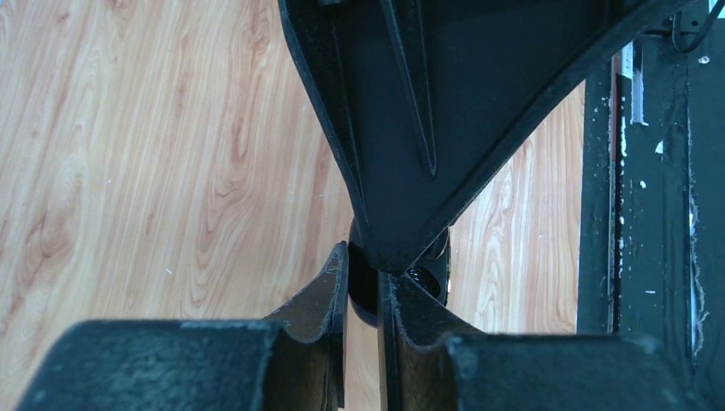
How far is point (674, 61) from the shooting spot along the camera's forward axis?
15.21 inches

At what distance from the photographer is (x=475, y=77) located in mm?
80

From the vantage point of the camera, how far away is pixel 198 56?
427 mm

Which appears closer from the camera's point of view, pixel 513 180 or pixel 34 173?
pixel 513 180

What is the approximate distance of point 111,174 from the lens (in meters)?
0.407

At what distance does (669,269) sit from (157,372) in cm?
44.4

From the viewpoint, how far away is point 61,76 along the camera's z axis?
0.434 meters

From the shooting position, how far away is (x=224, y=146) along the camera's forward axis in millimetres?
404

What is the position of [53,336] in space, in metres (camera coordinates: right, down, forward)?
(-0.327, 0.131, 0.378)

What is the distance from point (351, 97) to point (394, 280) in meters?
0.052

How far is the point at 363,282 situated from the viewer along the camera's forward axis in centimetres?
13.4

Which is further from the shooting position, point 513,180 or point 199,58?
point 199,58

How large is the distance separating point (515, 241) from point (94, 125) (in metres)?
0.481

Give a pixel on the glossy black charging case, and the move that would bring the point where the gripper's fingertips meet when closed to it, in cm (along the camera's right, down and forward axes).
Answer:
[366, 287], offset (0.0, 1.1, -1.5)

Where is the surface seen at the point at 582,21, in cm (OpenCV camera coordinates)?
(4.1, -3.6, 6.9)

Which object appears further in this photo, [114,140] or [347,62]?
[114,140]

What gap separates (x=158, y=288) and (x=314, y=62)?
380 mm

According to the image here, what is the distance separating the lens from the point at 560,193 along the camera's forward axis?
37.2 cm
